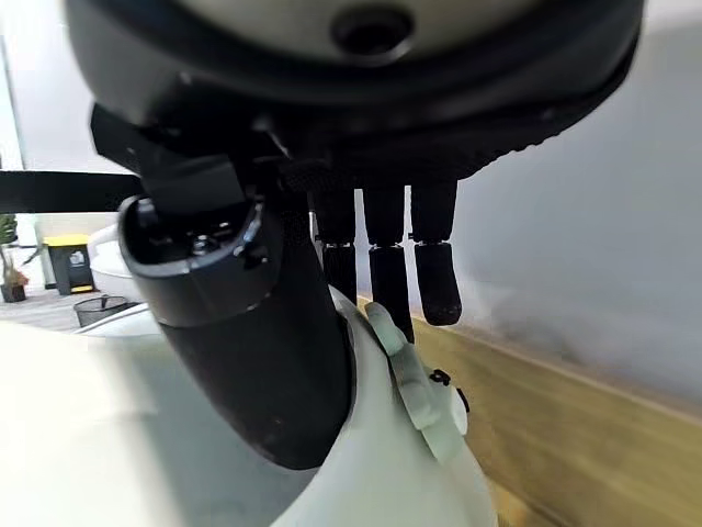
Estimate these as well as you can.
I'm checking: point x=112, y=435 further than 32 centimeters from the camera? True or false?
False
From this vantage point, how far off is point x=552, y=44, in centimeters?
4.3 centimeters
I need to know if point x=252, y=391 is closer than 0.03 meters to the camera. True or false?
False
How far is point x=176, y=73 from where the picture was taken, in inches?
1.7 inches
